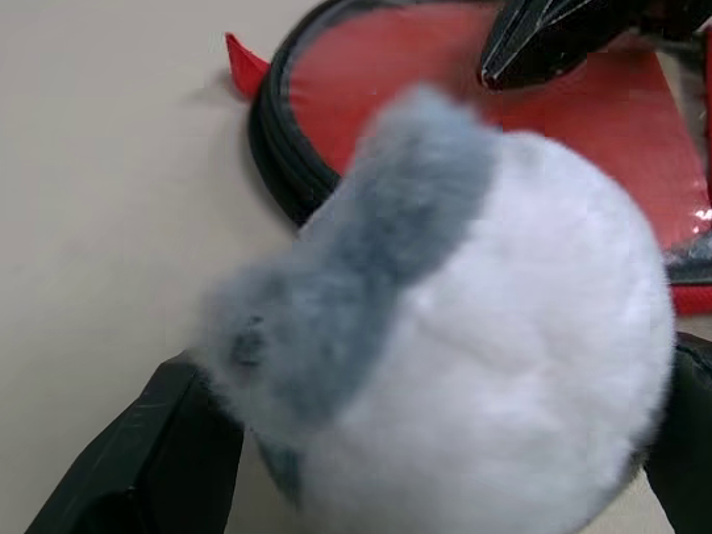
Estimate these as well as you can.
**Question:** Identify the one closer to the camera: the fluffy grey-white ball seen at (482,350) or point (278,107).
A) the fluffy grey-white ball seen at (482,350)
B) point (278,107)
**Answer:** A

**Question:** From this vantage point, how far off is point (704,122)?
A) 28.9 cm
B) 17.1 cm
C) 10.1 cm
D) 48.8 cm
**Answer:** B

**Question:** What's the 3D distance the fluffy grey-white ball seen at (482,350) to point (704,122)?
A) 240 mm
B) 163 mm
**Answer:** B

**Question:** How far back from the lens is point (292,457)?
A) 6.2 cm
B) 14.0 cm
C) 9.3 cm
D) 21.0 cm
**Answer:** A

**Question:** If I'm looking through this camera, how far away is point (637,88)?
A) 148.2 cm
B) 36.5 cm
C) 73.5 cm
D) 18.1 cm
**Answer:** D

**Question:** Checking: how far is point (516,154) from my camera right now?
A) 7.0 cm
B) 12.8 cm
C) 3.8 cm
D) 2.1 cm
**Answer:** A

